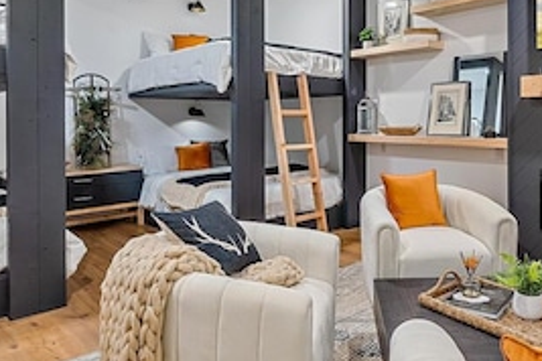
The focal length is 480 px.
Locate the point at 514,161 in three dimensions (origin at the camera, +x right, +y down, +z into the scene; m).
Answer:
(1.85, -0.15, 3.33)

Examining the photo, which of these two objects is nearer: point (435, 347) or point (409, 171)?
point (435, 347)

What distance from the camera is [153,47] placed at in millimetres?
5525

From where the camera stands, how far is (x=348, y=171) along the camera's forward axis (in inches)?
188

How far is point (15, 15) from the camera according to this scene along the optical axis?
286 centimetres

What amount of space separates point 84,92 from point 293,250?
409 centimetres

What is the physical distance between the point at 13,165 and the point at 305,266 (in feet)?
5.87

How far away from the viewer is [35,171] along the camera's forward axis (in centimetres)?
301

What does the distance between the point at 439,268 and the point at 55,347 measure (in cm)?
197

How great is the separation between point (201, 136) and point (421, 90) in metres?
2.98

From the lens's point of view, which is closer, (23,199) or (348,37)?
(23,199)

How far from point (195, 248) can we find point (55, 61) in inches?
69.8

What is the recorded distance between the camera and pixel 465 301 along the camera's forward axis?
1788 mm

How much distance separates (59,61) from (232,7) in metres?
1.37

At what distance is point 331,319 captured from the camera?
6.47ft

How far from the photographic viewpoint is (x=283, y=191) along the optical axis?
4141 millimetres

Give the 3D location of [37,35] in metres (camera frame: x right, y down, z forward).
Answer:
(-1.28, -0.85, 2.93)

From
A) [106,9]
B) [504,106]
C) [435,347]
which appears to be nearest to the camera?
[435,347]

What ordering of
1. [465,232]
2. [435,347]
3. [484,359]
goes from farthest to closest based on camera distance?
[465,232] → [484,359] → [435,347]

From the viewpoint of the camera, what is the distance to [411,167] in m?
4.34

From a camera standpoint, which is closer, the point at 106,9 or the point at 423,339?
the point at 423,339

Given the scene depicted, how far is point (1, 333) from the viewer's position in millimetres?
2936

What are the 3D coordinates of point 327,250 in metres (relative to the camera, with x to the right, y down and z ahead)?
(0.28, 0.30, 2.16)
